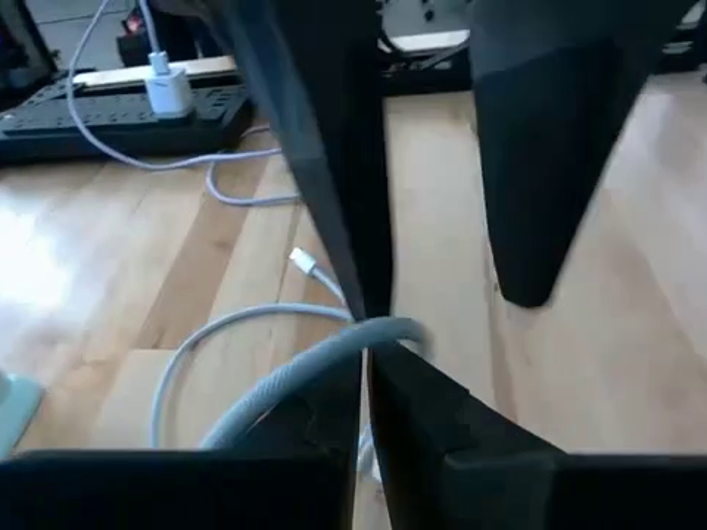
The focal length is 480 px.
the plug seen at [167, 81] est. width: 3.7 centimeters.
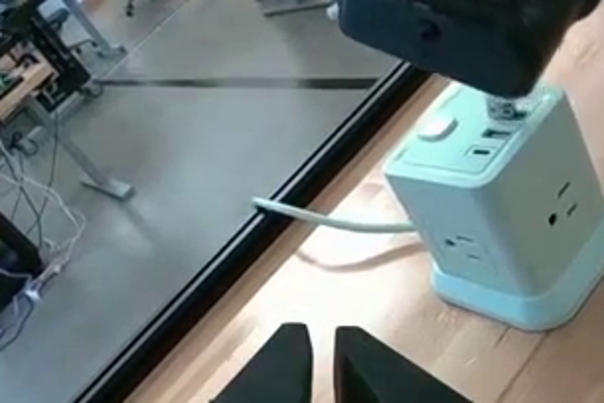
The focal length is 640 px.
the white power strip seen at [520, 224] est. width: 8.1 centimeters.
